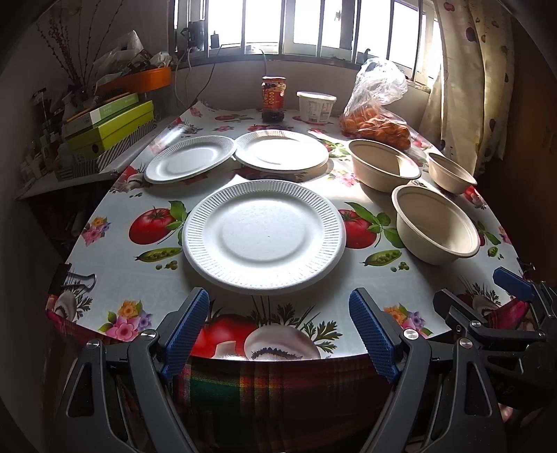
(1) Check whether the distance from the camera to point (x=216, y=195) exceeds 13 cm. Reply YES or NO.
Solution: YES
